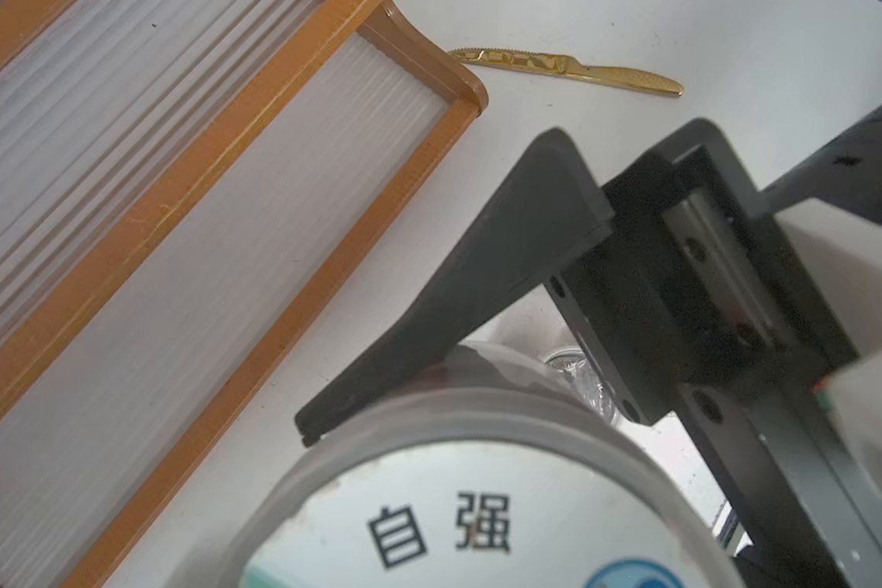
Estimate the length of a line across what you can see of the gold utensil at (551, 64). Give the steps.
Actual span ≈ 20.3 cm
Opposite edges: (456, 49), (682, 86)
Apparent span = √((682 − 456)² + (86 − 49)²) = 229 px
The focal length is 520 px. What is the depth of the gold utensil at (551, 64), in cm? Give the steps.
Distance = focal length × actual span / apparent span = 520 × 20.3 / 229 = 46.1 cm
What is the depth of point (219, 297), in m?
0.400
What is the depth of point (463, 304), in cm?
10.3
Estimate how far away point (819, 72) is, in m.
0.490
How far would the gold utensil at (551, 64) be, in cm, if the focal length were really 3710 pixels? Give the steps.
Distance = focal length × actual span / apparent span = 3710 × 20.3 / 229 = 328.9 cm
